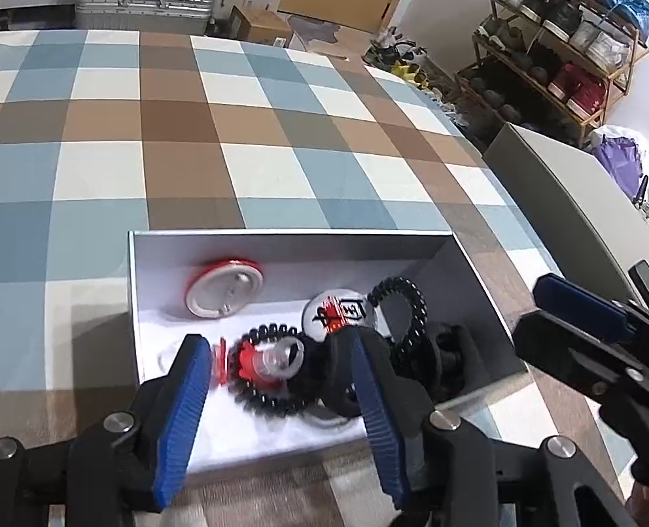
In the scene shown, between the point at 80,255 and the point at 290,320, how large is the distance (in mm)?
127

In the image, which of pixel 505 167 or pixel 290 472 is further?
pixel 505 167

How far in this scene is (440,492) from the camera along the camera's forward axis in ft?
0.219

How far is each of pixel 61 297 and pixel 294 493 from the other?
15.6cm

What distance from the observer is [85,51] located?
32.5 centimetres

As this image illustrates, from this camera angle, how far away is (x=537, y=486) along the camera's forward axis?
0.064 m

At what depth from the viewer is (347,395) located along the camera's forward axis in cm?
18.4

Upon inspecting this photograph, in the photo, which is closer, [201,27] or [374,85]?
[374,85]

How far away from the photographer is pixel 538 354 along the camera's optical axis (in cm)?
12.5

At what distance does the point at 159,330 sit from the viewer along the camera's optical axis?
0.191 meters

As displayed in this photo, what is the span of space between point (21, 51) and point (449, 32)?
2165mm

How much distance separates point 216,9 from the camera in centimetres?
130.7

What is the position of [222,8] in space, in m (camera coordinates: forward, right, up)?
(1.309, -0.375, 0.994)

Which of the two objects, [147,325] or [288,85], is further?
[288,85]

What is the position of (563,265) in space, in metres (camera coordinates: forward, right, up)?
(0.435, 0.296, -0.005)

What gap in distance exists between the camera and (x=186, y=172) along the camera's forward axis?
10.66 inches

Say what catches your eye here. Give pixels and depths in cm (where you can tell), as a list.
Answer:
- open grey box [294,251]: 19.4 cm
- plaid cloth [19,225]: 19.0 cm
- white badge [339,313]: 22.8 cm
- black bead bracelet [274,398]
- red-rimmed badge [225,287]: 19.3 cm

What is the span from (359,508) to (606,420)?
0.126 metres
